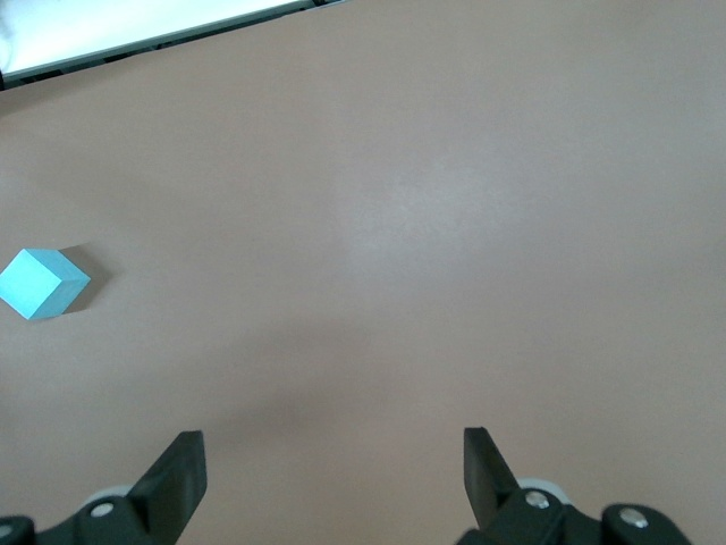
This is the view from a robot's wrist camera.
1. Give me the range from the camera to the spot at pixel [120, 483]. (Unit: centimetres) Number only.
58.2
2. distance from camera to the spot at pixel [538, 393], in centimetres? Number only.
59.1
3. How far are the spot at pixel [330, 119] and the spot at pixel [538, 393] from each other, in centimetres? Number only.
45.8
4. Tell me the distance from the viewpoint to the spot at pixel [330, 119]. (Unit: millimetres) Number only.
572
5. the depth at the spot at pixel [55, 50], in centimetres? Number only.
53.9
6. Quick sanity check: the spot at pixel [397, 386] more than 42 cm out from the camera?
yes
